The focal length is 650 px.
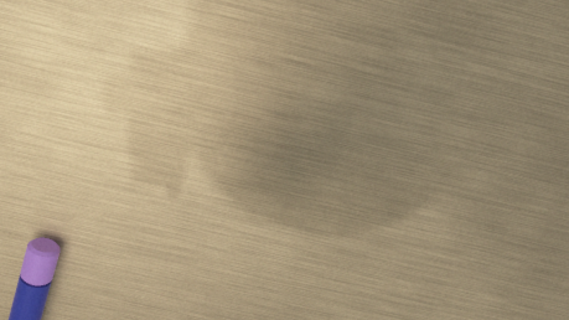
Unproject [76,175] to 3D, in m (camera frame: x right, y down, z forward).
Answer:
(-0.063, 0.005, 0.194)

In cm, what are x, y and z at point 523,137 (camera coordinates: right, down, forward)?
(6.9, -0.7, 18.9)

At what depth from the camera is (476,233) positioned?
0.201 meters

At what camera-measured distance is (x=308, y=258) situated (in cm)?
20.4

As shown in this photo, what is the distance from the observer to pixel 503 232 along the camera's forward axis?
7.89 inches

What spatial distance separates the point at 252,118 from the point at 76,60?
2.06 inches

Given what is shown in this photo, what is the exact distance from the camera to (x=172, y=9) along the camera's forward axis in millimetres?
175

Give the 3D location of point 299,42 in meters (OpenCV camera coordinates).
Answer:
(0.004, -0.032, 0.179)

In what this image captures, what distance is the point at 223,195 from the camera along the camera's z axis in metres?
0.196

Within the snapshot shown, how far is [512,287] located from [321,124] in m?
0.082

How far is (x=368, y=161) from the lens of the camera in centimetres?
19.2

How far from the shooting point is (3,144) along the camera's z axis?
0.624 feet

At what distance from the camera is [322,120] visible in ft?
0.614

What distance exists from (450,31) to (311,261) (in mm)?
81

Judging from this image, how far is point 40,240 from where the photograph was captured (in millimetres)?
198

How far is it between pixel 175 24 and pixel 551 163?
0.116 metres
